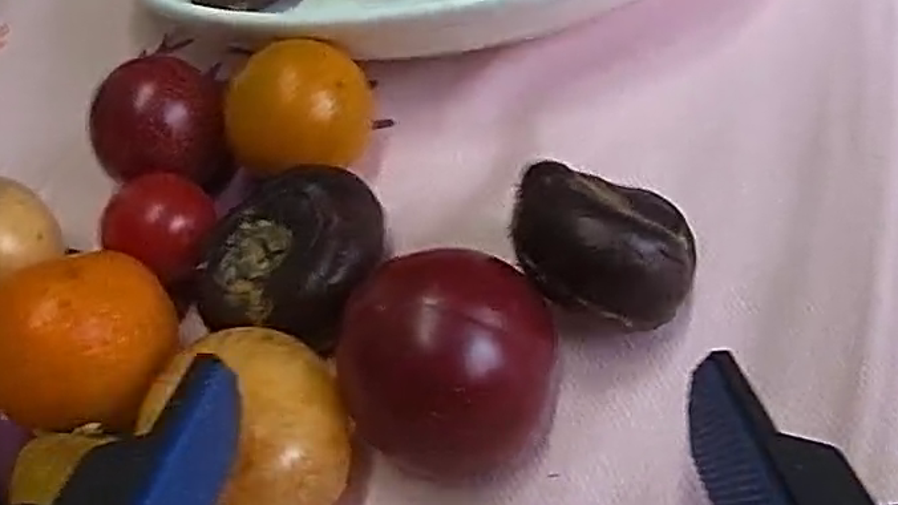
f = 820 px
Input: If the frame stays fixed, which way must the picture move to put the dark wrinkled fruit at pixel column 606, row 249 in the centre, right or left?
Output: left
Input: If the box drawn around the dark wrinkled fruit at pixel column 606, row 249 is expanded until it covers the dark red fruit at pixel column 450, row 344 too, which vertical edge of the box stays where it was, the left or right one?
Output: right
